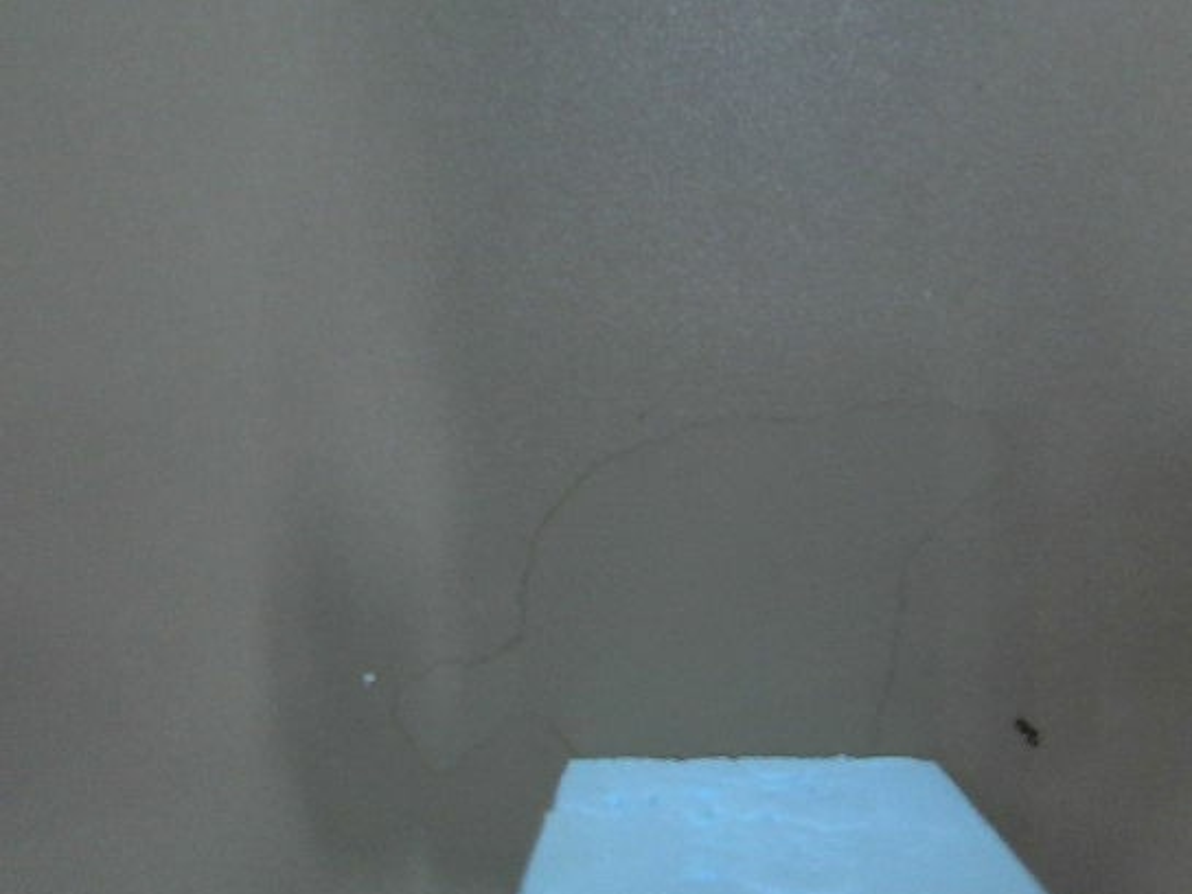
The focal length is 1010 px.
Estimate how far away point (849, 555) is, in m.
0.164
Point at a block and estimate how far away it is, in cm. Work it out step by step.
Pixel: (717, 868)
Edge pixels: (529, 868), (1024, 868)
Apparent size = 1024 − 529 = 495 px
Physical size ≈ 5.5 cm
Depth = focal length × physical size ÷ apparent size = 1010 × 5.5 ÷ 495 = 11.2 cm
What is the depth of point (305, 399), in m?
0.164
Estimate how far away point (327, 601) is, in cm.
16.5
